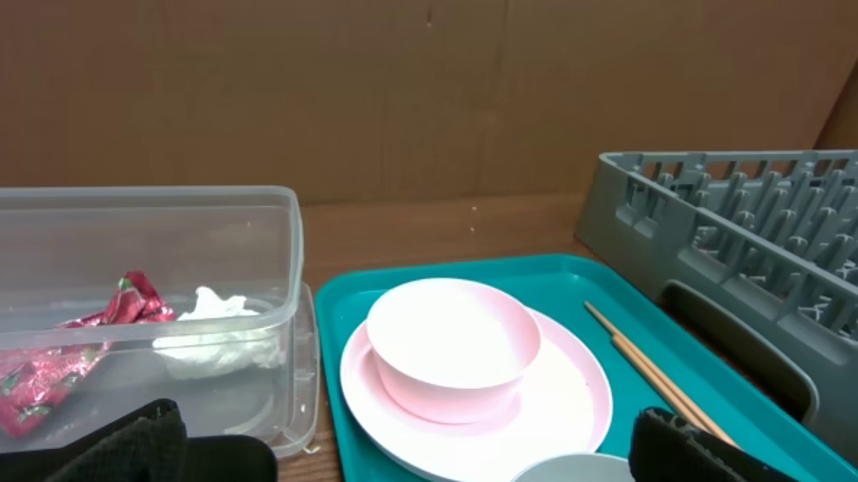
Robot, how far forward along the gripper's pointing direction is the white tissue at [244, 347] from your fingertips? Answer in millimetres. 125 millimetres
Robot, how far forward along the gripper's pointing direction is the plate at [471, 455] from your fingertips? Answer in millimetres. 132 millimetres
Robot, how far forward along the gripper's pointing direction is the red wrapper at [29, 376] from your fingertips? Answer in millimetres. 105 millimetres
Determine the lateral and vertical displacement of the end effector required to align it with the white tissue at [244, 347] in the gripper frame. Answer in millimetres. Left: 85 millimetres and down: 74 millimetres
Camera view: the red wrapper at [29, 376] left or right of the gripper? Left
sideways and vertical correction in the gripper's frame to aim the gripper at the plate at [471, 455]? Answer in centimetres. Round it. Right: 4 centimetres and down: 16 centimetres
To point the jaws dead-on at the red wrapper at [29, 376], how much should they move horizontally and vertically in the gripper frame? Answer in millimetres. Left: 184 millimetres and down: 77 millimetres
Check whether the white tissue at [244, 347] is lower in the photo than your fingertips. No
